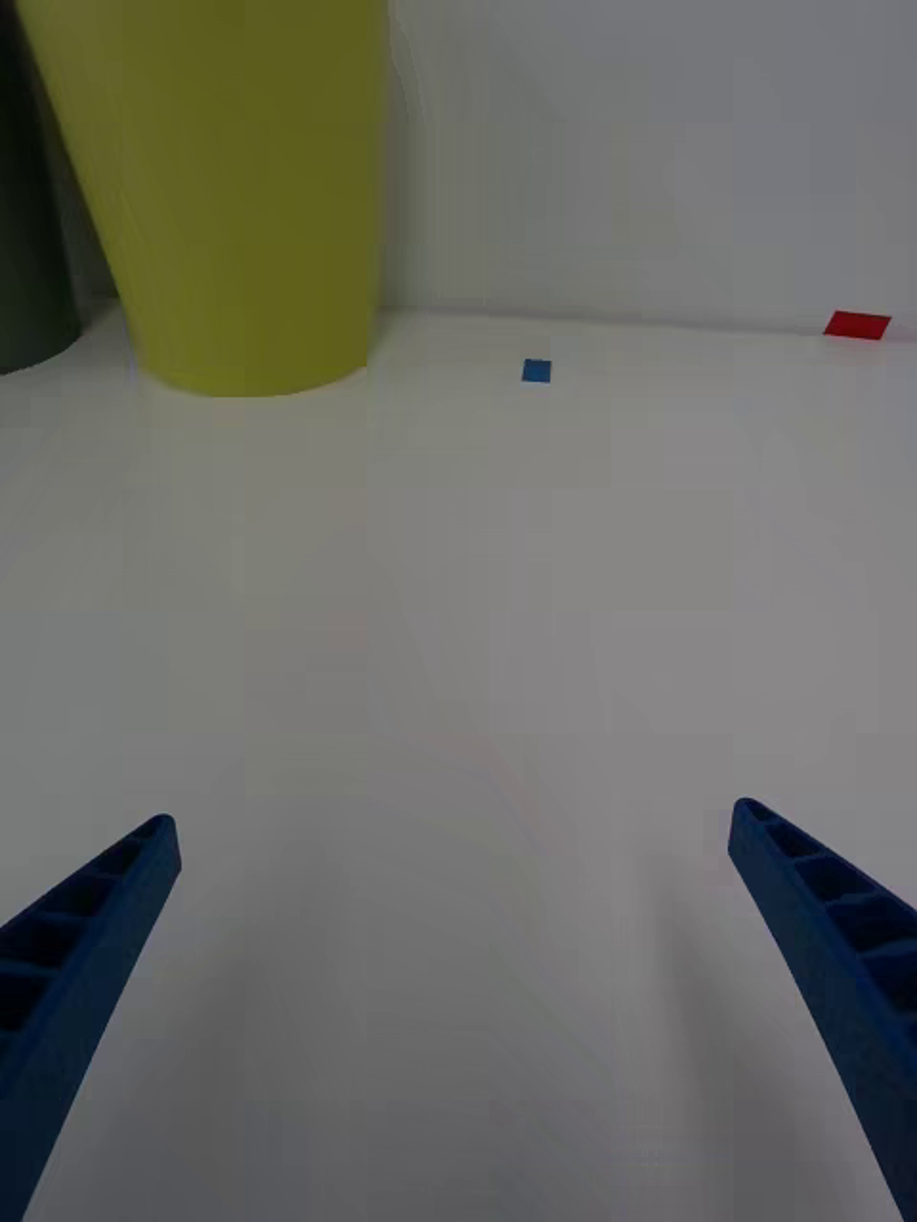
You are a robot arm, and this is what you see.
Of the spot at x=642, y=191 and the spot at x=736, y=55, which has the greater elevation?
the spot at x=736, y=55
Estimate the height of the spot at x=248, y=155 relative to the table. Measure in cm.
13.3 centimeters
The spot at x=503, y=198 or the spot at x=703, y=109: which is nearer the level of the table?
the spot at x=503, y=198
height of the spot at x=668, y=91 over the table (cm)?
15.3 centimeters
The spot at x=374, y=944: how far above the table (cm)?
0.0 centimeters
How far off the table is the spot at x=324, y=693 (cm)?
0.0 centimeters
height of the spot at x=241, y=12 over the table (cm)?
19.0 centimeters
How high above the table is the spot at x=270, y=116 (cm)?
15.0 centimeters
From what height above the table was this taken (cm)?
20.2 centimeters
